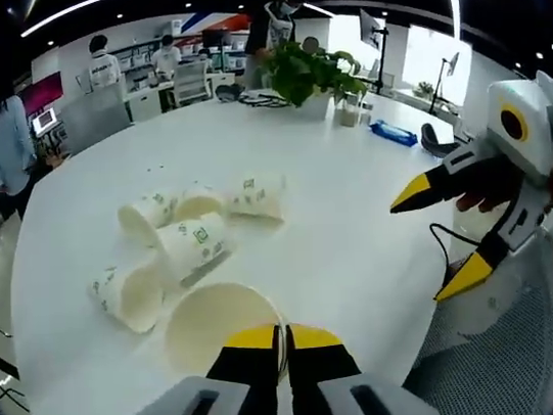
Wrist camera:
the white paper cup near 257,197 width, estimated - 74mm
closer one (the white paper cup near 257,197, the plant near 302,75) - the white paper cup
